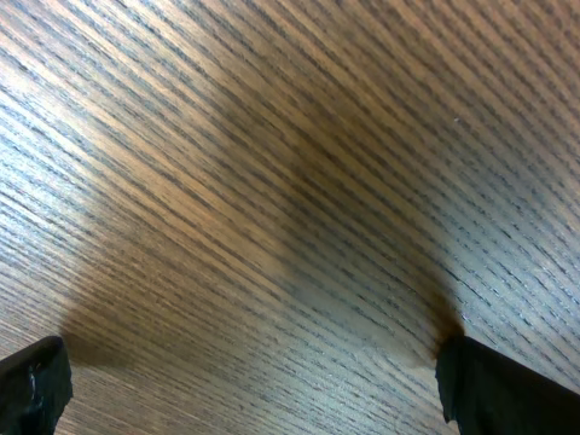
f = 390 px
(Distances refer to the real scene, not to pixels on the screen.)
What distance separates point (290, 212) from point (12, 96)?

5.9 centimetres or so.

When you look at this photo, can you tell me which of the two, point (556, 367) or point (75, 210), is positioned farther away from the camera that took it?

Point (556, 367) is the more distant one.

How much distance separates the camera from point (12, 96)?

Its depth is about 7.1 centimetres.

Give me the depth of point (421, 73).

Its depth is about 7.3 centimetres.

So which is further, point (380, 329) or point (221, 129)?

I think point (380, 329).

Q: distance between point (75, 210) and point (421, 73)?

My estimate is 7.5 centimetres.

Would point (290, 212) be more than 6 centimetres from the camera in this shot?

Yes.

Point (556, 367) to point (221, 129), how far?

I'd say 10.3 centimetres.

